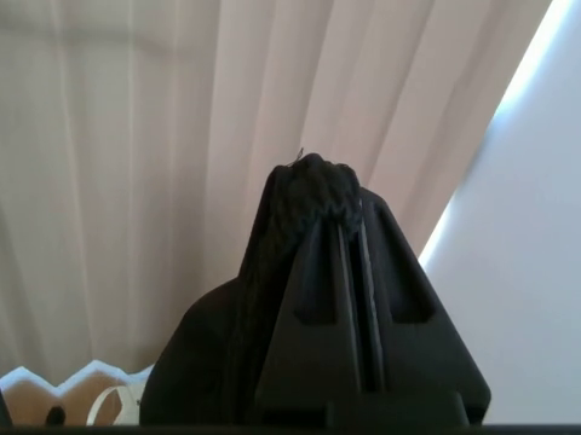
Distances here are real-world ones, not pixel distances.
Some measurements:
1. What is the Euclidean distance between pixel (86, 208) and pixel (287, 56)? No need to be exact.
56 cm.
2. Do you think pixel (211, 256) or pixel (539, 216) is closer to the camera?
Pixel (539, 216).
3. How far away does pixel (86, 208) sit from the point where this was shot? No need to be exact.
91 cm.
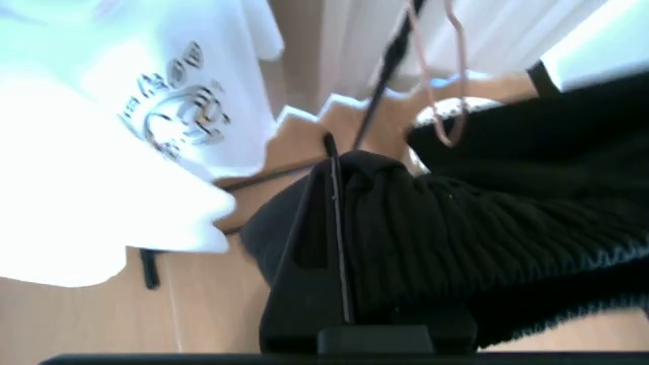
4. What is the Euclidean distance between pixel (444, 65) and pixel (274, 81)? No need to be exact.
67 cm.
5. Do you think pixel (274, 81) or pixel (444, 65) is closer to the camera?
Pixel (274, 81).
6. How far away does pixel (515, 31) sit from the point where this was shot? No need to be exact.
114 cm.
